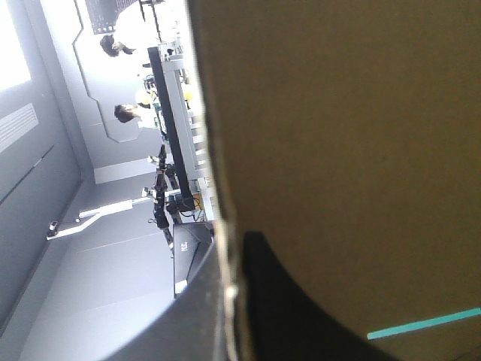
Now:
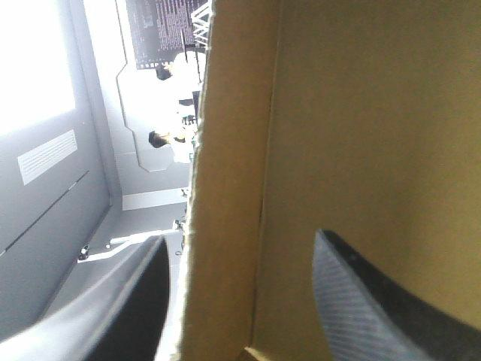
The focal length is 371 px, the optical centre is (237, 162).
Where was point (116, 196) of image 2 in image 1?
[87, 170]
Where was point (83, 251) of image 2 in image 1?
[51, 227]
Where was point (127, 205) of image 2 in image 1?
[99, 179]
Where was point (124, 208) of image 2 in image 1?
[97, 182]
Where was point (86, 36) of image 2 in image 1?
[34, 0]
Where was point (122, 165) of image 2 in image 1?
[90, 137]
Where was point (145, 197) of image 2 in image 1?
[117, 169]
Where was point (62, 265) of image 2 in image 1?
[36, 244]
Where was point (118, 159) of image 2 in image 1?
[84, 131]
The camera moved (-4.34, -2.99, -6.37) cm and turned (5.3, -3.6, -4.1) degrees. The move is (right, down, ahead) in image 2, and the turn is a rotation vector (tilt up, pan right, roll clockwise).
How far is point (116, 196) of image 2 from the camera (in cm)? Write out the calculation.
Match in image 1: (87, 170)
Lens distortion: small
Without the rotation = (87, 170) rotated by (-5.3, 3.6, 4.1) degrees = (111, 194)
Disparity in x = 111 - 116 = -5 px, too small to triangulate
Estimated depth: about 547.8 cm
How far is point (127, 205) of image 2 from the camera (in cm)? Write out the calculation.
Match in image 1: (99, 179)
Lens distortion: small
Without the rotation = (99, 179) rotated by (-5.3, 3.6, 4.1) degrees = (122, 204)
Disparity in x = 122 - 127 = -5 px, too small to triangulate
Estimated depth: about 546.5 cm
